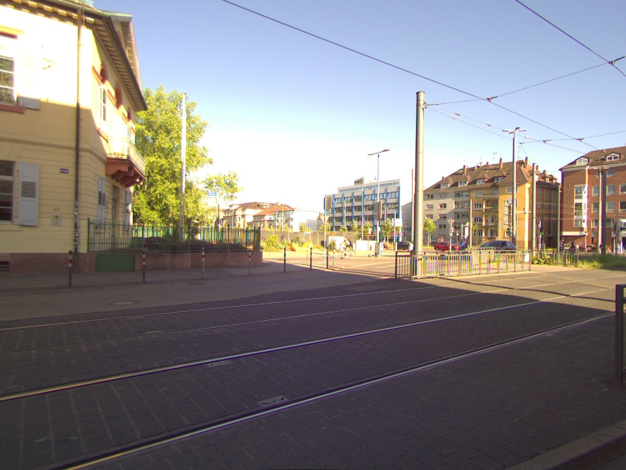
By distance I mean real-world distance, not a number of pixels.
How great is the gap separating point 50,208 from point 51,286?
420 centimetres

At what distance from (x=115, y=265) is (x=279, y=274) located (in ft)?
20.3

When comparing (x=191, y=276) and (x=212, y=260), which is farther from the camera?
(x=212, y=260)

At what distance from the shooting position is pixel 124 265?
14.6m

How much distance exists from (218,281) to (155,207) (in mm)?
47833

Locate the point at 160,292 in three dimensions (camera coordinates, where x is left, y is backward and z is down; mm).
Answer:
(3863, -9654, 1395)

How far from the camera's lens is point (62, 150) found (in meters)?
13.4

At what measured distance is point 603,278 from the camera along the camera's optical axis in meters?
14.2

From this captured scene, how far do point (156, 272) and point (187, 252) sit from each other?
6.74ft

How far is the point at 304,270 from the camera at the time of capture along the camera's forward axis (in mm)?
16053

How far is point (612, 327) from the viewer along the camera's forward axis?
244 inches

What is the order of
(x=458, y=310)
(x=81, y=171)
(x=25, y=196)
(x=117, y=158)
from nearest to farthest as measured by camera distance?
(x=458, y=310)
(x=25, y=196)
(x=81, y=171)
(x=117, y=158)

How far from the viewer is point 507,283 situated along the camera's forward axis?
1221 cm

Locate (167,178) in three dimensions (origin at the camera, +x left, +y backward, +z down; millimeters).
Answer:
(21023, -55323, -7883)

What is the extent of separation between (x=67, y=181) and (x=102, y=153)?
9.02ft

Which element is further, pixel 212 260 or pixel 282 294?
pixel 212 260

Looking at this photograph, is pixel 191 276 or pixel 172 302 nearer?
pixel 172 302

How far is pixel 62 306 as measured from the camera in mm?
7659

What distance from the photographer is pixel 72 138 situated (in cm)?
1352

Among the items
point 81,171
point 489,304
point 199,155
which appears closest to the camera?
point 489,304

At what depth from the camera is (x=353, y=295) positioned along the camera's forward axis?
9.11 meters

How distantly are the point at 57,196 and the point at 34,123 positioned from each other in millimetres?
2432

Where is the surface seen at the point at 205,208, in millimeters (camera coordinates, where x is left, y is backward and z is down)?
(16845, -59900, -3910)
